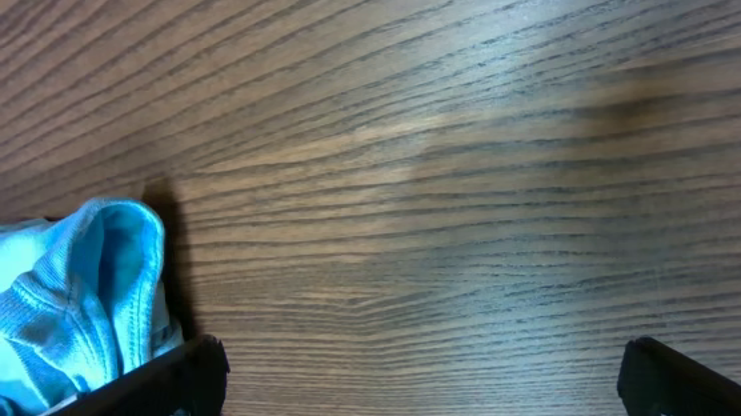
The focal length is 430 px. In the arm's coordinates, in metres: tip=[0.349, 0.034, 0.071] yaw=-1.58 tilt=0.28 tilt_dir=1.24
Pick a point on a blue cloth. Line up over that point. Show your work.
Blue cloth: pixel (87, 324)
Where the gripper would land: (478, 224)
Error right in the picture ≈ -0.163 m
Error up in the picture ≈ -0.049 m
Picture right, in the arm's axes = (cos(yaw), sin(yaw)) = (cos(-1.58), sin(-1.58)) = (-0.009, -1.000)
Picture up, in the arm's axes = (-sin(yaw), cos(yaw)) = (1.000, -0.009)
Move = error right × picture right + error up × picture up = -0.163 × (-0.009, -1.000) + (-0.049) × (1.000, -0.009) = (-0.048, 0.163) m
New position = tip + move = (0.349, 0.034) + (-0.048, 0.163) = (0.301, 0.197) m
Distance to move = √((-0.048)² + 0.163²) = 0.170 m
Lined up to begin with (within 0.02 m)? 0.170 ≥ 0.02, so no
